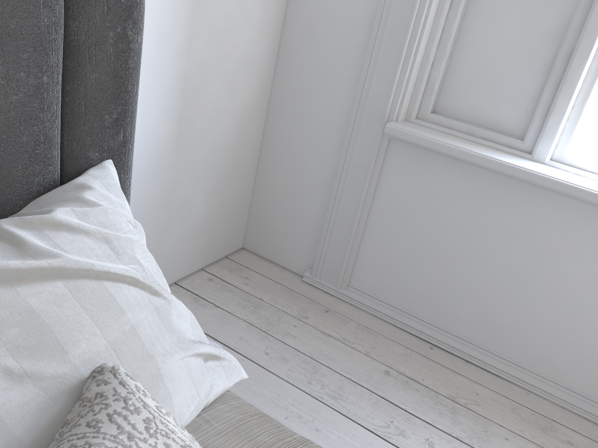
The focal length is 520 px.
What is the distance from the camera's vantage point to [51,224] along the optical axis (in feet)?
2.44

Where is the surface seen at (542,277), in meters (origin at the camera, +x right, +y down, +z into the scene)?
(0.89, 0.20, 1.90)

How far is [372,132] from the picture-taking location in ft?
6.76

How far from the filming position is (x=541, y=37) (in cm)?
183

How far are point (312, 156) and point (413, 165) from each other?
448 millimetres

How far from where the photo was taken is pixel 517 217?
1.89 metres

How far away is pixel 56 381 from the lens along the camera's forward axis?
2.11 feet

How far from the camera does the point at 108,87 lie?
2.84ft

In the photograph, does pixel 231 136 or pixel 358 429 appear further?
pixel 231 136

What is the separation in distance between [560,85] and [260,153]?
1.24m

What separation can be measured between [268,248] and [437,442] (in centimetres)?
118

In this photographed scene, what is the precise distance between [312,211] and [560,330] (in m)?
1.09

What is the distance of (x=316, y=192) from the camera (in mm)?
2284

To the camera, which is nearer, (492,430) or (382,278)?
(492,430)

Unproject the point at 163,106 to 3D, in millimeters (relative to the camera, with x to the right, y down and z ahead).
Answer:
(-452, -387, 1731)

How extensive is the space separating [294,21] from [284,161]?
1.93ft

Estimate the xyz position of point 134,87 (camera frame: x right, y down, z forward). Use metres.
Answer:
(-0.29, -0.24, 0.92)

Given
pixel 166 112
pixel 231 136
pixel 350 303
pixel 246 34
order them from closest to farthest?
pixel 166 112, pixel 246 34, pixel 231 136, pixel 350 303

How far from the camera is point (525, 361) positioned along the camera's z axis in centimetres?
201

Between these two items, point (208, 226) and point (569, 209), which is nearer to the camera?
point (569, 209)

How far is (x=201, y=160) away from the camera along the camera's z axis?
2.02 meters

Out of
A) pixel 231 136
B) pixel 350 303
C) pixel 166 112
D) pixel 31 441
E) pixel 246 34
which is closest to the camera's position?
pixel 31 441

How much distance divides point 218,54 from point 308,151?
0.59 m
